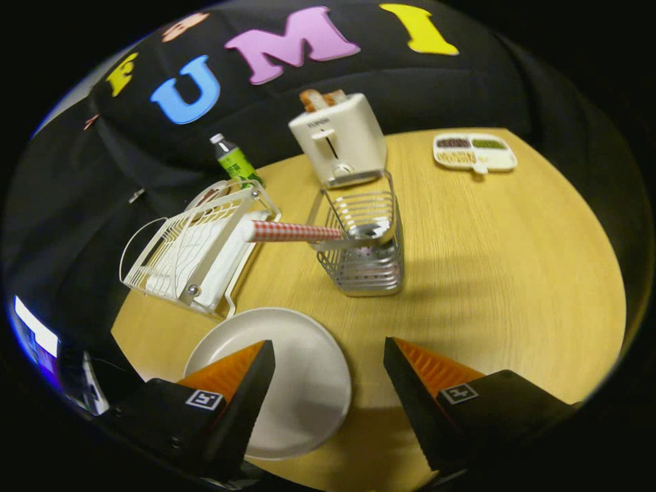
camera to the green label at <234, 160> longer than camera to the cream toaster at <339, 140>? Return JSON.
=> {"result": true}
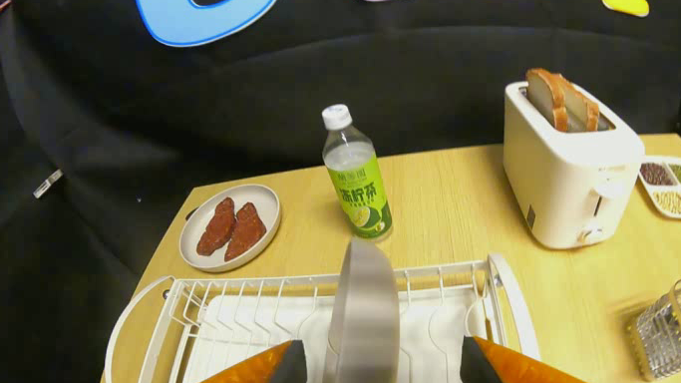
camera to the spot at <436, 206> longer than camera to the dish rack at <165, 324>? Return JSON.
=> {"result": true}
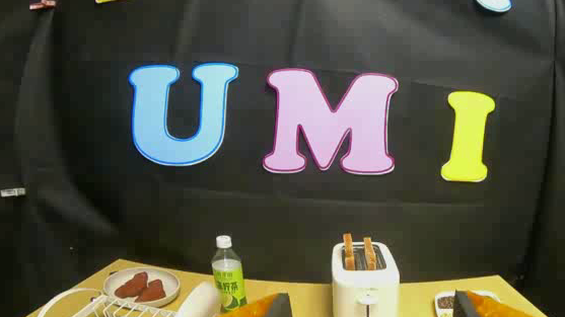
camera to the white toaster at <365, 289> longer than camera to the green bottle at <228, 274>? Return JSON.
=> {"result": false}
